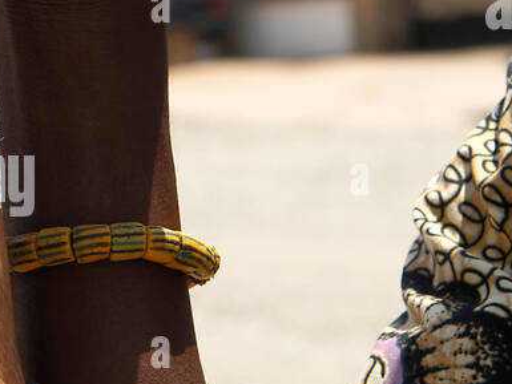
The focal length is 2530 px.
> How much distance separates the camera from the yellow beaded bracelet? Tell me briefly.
Maybe 731 mm.
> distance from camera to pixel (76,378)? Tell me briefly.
733 mm or so.
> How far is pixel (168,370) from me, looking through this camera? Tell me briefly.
About 739 mm from the camera.
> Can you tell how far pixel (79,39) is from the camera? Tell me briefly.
Looks like 743 mm.
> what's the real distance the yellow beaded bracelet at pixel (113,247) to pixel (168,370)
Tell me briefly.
Straight line: 40 mm.
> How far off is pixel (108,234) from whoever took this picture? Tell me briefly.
It's about 731 mm away.
